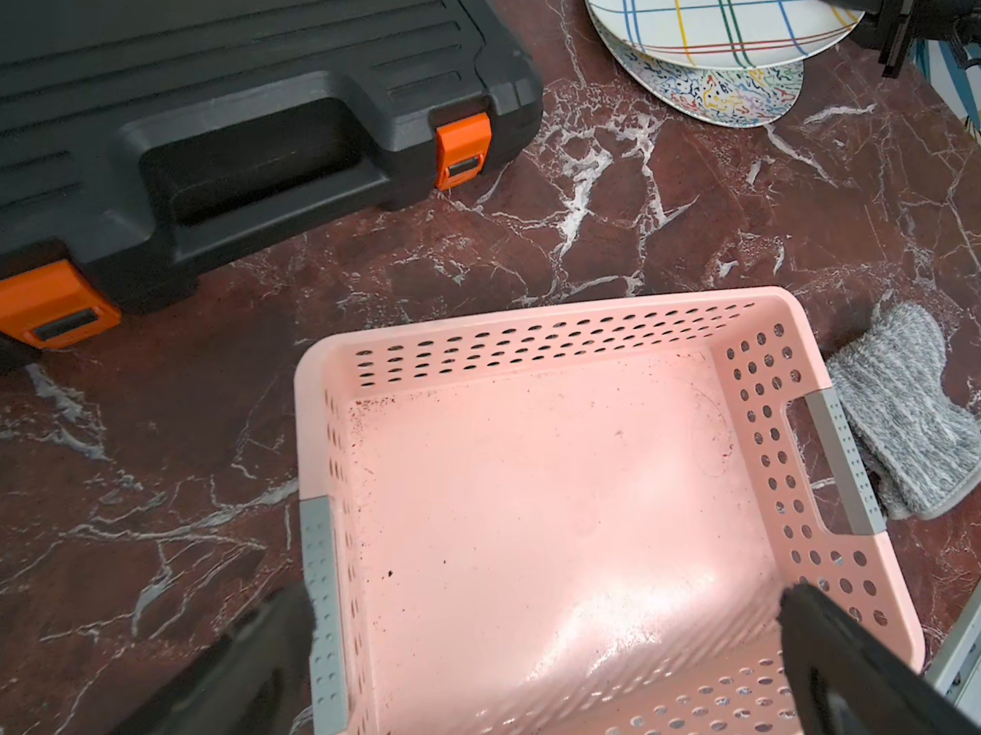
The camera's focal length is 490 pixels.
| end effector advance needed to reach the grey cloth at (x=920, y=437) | 237 mm |
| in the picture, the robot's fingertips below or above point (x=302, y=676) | Above |
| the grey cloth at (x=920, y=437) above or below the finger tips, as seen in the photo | Above |
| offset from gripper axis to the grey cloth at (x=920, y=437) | Right: 290 mm, down: 151 mm |
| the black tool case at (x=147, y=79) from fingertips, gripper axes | Left: 199 mm, up: 81 mm, forward: 211 mm |
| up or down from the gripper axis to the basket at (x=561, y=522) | Down |
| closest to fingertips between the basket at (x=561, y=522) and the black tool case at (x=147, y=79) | The basket |
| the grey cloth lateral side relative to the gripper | Right |
